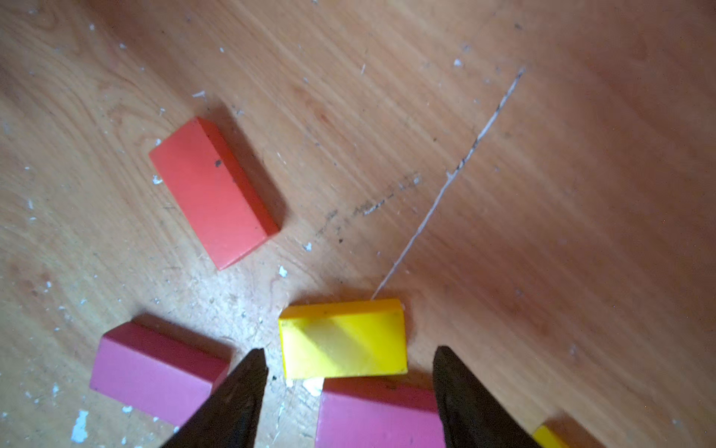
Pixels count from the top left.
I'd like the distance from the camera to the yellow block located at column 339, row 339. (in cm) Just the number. 11.7
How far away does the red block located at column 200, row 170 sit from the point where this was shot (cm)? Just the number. 11.8
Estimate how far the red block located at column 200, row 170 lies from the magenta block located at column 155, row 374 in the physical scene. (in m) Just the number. 0.097
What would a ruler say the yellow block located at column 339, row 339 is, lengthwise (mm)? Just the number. 58
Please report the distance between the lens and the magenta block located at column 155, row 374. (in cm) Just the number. 12.4
